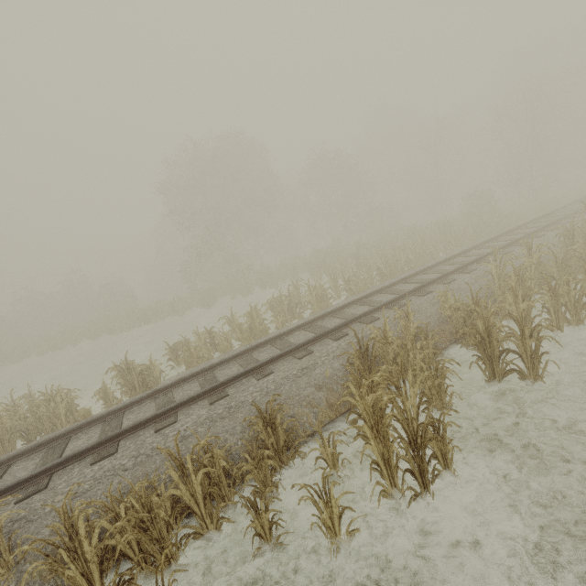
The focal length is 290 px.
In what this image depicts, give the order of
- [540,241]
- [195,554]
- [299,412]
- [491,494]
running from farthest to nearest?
[540,241], [299,412], [195,554], [491,494]

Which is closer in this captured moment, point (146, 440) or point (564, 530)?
point (564, 530)

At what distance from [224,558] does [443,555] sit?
121 inches

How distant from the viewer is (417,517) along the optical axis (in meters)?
4.13

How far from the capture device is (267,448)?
5.03m

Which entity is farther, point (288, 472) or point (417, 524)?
point (288, 472)

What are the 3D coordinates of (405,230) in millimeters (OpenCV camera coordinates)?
(9606, -5372, 25094)

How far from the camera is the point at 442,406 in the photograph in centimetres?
557

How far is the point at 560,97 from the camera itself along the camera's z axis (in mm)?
31422

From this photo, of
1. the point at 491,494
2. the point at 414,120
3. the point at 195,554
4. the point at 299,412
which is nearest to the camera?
the point at 491,494

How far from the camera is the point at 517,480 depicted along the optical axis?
4203 mm

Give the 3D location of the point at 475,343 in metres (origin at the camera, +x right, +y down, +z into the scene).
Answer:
(3.63, 1.01, 5.82)

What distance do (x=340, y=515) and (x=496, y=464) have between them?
2.67 metres

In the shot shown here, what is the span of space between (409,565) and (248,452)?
299 cm

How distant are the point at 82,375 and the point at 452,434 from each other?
19.7 m

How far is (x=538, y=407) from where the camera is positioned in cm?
529

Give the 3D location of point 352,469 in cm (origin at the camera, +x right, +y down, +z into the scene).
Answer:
(106, 317, 528)

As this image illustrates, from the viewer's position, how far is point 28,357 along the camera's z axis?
2798cm

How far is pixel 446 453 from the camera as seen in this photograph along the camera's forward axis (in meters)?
4.17

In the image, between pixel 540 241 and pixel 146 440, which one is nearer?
pixel 146 440

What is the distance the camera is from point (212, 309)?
82.5 ft

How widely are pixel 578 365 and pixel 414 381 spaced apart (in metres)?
3.40
